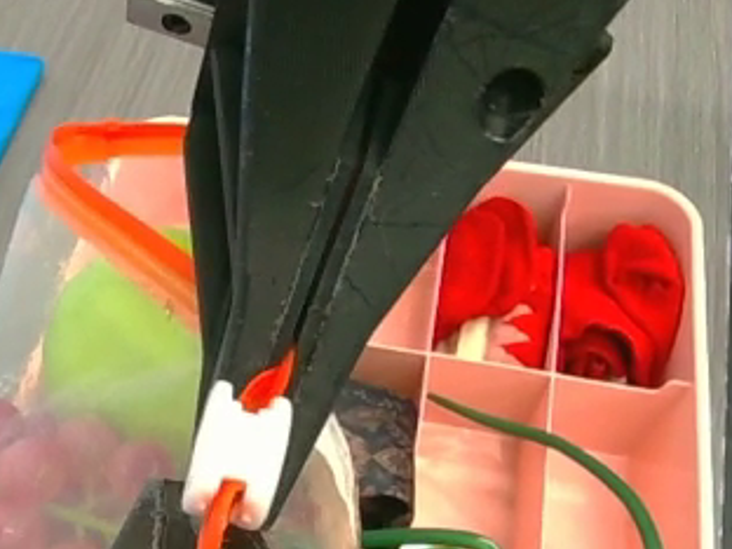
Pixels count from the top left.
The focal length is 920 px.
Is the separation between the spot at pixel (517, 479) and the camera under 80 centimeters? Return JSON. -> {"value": true}
